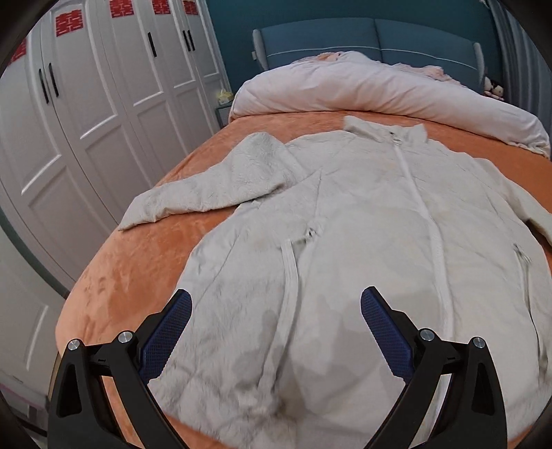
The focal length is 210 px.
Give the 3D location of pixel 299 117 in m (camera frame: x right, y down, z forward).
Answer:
(0.089, -0.449, 0.747)

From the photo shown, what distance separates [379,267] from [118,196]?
3.999 feet

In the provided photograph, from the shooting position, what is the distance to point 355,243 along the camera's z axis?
210 millimetres

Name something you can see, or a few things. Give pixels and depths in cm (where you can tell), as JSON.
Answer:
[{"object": "blue headboard", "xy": [362, 38]}, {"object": "white wardrobe doors", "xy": [86, 121]}, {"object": "orange blanket", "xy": [145, 263], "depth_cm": 31.6}]

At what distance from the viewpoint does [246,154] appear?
0.396 m

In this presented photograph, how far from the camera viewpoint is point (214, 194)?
386 millimetres

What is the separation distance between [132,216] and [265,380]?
441 mm

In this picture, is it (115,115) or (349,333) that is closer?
(349,333)

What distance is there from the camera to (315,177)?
1.181 ft

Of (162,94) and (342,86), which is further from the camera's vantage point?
(162,94)

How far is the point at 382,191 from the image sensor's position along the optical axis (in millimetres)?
285

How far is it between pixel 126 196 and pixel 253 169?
0.992m

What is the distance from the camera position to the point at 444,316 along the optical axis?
0.435 feet

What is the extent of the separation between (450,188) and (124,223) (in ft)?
2.134

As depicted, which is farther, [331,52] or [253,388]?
[331,52]

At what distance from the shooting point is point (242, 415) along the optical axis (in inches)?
4.73

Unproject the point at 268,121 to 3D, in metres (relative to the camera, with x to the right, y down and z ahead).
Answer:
(-0.034, -0.449, 0.779)

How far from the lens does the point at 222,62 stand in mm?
1526
